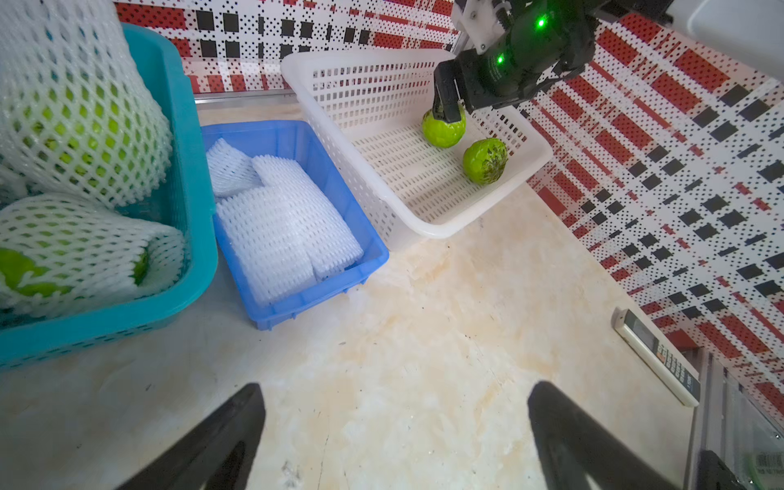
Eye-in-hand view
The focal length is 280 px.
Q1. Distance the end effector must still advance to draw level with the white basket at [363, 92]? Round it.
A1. Approximately 40 cm.

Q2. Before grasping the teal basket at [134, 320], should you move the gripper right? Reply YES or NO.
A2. NO

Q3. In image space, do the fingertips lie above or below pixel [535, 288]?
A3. The fingertips appear below pixel [535, 288] in the picture.

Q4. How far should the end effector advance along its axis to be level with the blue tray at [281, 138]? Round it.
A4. About 27 cm along the axis.

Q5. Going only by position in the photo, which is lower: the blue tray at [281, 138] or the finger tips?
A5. The finger tips are lower in the photo.

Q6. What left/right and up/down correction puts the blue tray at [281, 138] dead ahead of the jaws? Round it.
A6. You'd go 13 cm to the left and 4 cm up.

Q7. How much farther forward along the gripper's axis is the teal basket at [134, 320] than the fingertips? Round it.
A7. Estimated 5 cm.

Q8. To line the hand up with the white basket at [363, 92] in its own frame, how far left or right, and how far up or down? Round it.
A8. To line the gripper up with the white basket at [363, 92] in its own frame, it should move 5 cm to the left and 9 cm up.

